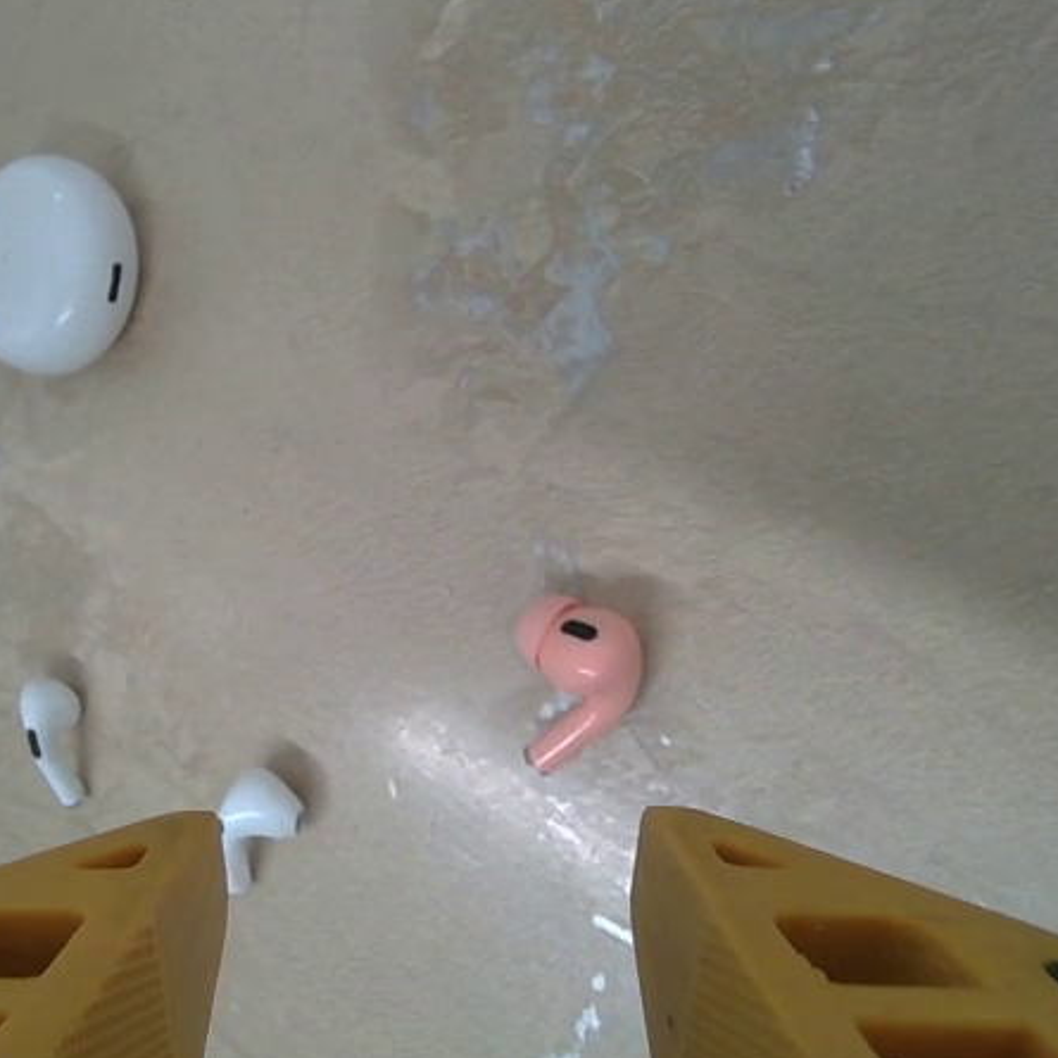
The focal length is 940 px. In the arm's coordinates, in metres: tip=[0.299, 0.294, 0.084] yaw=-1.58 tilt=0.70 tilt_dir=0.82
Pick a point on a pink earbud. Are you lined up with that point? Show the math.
Pink earbud: pixel (586, 650)
Going straight down, the gripper lands at: (662, 713)
Gap right in the image ≈ -0.007 m
Gap up in the image ≈ 0.012 m
Image right, in the arm's axes = (cos(yaw), sin(yaw)) = (cos(-1.58), sin(-1.58)) = (-0.009, -1.000)
Image up, in the arm's axes = (-sin(yaw), cos(yaw)) = (1.000, -0.009)
Move = gap right × image right + gap up × image up = -0.007 × (-0.009, -1.000) + 0.012 × (1.000, -0.009) = (0.012, 0.007) m
New position = tip + move = (0.299, 0.294) + (0.012, 0.007) = (0.311, 0.301) m
Distance to move = √(0.012² + 0.007²) = 0.014 m
Lined up (within 0.02 m)? 0.014 < 0.02, so yes
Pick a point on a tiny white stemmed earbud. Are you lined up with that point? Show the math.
Tiny white stemmed earbud: pixel (46, 704)
Going straight down, the gripper lands at: (662, 713)
Gap right in the image ≈ -0.151 m
Gap up in the image ≈ -0.014 m
Image right, in the arm's axes = (cos(yaw), sin(yaw)) = (cos(-1.58), sin(-1.58)) = (-0.009, -1.000)
Image up, in the arm's axes = (-sin(yaw), cos(yaw)) = (1.000, -0.009)
Move = gap right × image right + gap up × image up = -0.151 × (-0.009, -1.000) + (-0.014) × (1.000, -0.009) = (-0.013, 0.151) m
New position = tip + move = (0.299, 0.294) + (-0.013, 0.151) = (0.286, 0.445) m
Distance to move = √((-0.013)² + 0.151²) = 0.152 m
Lined up (within 0.02 m)? 0.152 ≥ 0.02, so no
